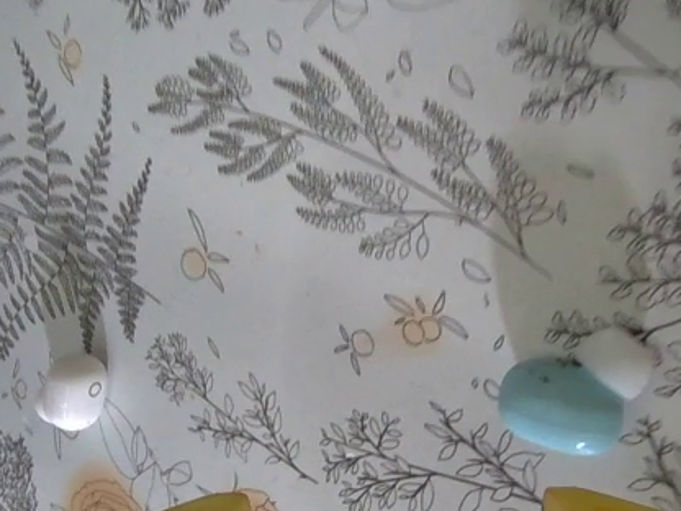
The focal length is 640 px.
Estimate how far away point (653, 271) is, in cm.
11.0
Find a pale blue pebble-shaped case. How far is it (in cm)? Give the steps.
Pixel: (554, 402)
Edge pixels: (500, 390), (622, 421)
Apparent size = sqrt((622 - 500)**2 + (421 - 390)**2) = 126 px
Real size ~ 2.1 cm
Depth = focal length * real size / apparent size = 640 * 2.1 / 126 = 10.7 cm
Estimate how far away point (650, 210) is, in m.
0.110
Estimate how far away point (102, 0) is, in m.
0.171
